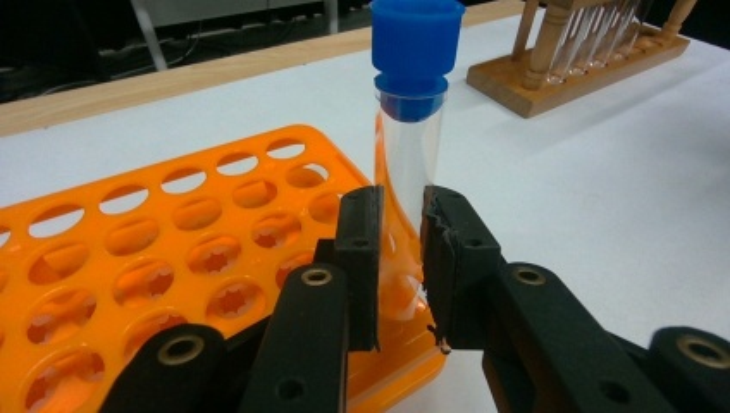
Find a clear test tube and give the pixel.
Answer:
[405, 198]

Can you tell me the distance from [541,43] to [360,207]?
0.247 metres

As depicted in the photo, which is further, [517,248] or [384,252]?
[517,248]

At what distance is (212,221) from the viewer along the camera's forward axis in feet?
0.457

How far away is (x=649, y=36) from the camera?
1.238 ft

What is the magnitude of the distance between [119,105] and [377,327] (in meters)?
0.335

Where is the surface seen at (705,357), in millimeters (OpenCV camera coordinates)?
(50, 22, 55)

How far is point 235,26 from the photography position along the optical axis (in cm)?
191.1

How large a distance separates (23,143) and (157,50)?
1380mm

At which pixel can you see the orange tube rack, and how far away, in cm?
[173, 250], 12.7 cm

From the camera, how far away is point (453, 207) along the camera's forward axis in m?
0.089

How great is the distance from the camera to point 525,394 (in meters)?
0.064

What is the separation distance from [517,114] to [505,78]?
3.3cm

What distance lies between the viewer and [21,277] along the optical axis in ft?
0.384

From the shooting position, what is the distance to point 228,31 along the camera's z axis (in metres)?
1.905

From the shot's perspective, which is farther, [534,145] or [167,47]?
[167,47]

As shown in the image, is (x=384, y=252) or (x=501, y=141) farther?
(x=501, y=141)

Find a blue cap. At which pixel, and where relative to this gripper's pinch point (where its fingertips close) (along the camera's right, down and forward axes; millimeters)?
[417, 52], offset (-2, -31, -57)

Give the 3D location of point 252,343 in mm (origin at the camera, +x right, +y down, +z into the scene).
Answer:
(-21, 26, 70)

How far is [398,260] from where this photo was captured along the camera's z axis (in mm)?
86
